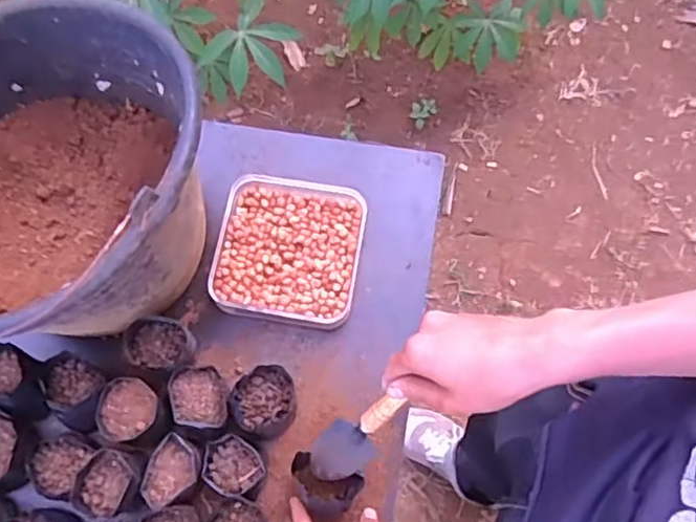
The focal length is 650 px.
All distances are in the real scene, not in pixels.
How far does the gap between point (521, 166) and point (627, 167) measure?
269mm

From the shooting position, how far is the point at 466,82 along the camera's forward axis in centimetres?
166.1

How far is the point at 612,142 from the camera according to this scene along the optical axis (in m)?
1.68

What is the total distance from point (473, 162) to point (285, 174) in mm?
949

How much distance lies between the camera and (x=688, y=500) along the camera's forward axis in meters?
0.39

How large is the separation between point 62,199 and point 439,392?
1.387 ft

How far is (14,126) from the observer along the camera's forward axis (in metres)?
0.64

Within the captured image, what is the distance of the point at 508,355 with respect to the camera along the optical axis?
1.457 feet

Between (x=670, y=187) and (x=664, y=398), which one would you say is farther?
(x=670, y=187)

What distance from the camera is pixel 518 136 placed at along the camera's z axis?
64.53 inches

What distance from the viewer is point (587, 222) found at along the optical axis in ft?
5.20

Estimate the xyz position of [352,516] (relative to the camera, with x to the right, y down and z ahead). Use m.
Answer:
(0.003, 0.245, 0.630)

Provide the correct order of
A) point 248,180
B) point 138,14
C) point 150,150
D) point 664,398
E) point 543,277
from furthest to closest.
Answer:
1. point 543,277
2. point 248,180
3. point 150,150
4. point 138,14
5. point 664,398

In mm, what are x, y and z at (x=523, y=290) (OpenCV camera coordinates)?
(395, 67, 1518)

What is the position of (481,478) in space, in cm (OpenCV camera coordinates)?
(24.0, 39.6, 121.6)

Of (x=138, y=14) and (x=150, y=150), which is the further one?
(x=150, y=150)

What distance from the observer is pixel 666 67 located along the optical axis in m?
1.77

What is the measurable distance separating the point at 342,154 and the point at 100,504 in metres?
0.45

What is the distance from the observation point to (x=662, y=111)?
1728 millimetres

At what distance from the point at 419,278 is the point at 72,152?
1.296ft

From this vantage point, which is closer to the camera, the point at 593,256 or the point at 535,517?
the point at 535,517

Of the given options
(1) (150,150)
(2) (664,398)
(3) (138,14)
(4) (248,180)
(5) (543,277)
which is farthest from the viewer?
(5) (543,277)

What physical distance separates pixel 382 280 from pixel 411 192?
0.377 feet
